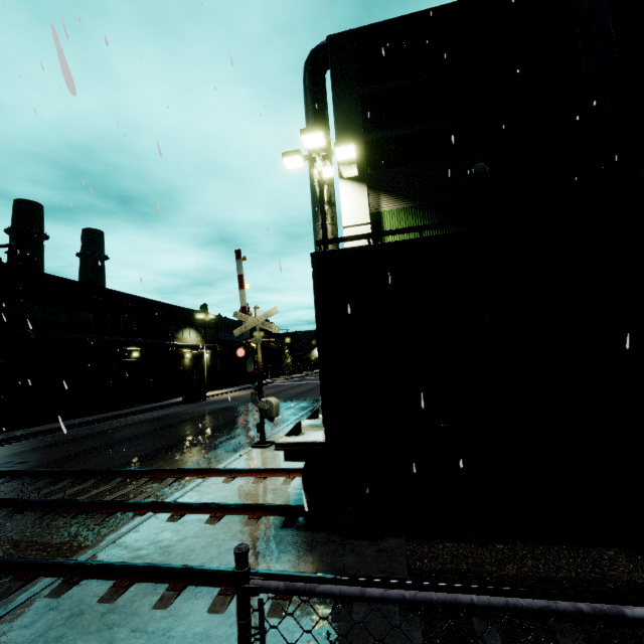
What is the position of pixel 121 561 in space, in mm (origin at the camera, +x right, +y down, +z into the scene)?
(-2905, 3473, 4660)

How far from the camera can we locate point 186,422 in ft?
66.8

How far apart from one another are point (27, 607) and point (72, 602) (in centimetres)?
56

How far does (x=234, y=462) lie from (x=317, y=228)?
8.66 m

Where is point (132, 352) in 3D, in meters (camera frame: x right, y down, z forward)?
(-18.75, 3.03, 31.83)

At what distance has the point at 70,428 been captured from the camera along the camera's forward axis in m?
20.9

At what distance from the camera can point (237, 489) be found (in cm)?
771

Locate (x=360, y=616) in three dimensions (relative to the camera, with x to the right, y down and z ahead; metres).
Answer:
(0.44, 3.33, 3.64)

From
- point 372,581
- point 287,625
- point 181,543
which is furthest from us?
point 181,543

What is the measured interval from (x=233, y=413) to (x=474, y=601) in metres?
23.5

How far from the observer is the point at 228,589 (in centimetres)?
414

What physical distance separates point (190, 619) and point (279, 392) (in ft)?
110

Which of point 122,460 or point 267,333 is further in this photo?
point 267,333

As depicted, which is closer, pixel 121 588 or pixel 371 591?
pixel 371 591

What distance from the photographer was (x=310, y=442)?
5.76m

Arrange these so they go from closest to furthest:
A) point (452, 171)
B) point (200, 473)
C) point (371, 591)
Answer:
point (371, 591), point (200, 473), point (452, 171)

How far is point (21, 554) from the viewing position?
18.4 feet

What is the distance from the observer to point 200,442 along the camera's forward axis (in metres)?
14.3

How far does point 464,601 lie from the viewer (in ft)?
3.79

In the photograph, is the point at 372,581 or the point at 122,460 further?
the point at 122,460

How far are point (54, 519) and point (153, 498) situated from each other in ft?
6.22

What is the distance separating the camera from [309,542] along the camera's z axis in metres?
5.20

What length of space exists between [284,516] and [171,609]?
238cm
